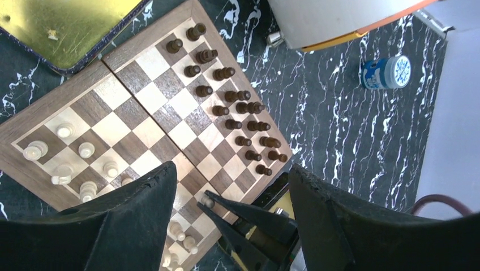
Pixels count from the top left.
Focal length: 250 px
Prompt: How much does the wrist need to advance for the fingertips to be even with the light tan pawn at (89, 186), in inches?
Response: Approximately 1.9 inches

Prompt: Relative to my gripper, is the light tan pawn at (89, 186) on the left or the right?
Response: Left

